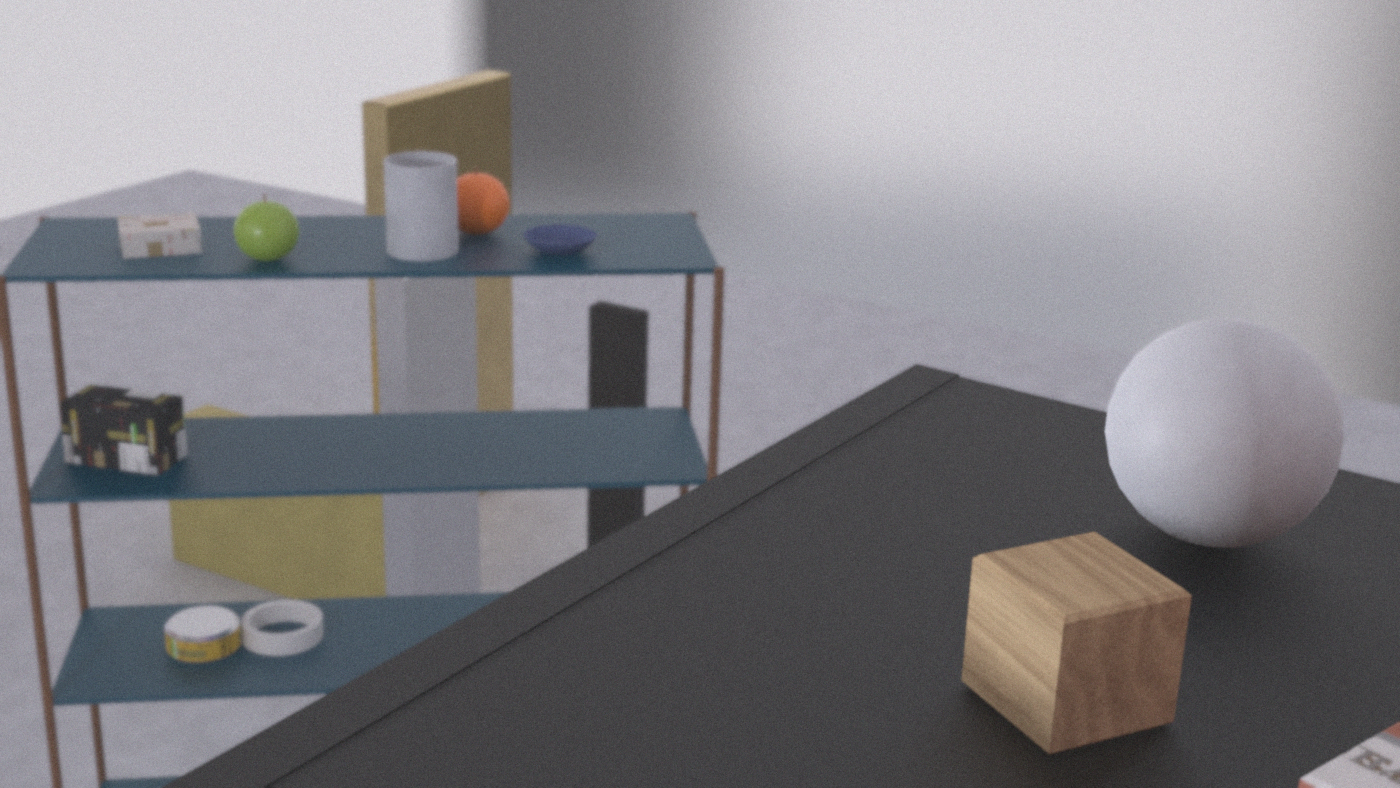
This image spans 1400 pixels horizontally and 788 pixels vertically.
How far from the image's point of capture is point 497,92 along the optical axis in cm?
353.7

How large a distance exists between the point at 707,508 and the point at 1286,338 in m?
0.15

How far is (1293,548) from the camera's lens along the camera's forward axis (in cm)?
45.2

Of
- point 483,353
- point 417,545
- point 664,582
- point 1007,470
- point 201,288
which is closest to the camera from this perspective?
point 664,582

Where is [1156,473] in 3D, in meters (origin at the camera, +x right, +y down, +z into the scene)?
(0.109, 0.019, 0.430)

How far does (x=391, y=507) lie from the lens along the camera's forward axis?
2918mm

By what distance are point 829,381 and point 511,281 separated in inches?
42.32

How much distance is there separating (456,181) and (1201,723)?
163.5cm

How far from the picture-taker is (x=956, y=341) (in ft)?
15.78

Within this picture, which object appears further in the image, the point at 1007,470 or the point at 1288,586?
the point at 1007,470

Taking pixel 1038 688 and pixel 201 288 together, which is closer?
pixel 1038 688

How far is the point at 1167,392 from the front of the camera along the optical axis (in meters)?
0.43

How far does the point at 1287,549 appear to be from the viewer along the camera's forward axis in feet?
1.48

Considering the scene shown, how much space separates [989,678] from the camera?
373 mm

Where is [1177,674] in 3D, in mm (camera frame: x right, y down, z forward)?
(97, 57, 365)

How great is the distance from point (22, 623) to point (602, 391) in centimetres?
111.4

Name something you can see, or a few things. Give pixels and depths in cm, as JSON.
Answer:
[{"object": "cube", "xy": [1074, 640], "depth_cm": 34.9}]

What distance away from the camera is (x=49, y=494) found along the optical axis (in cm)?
193.3
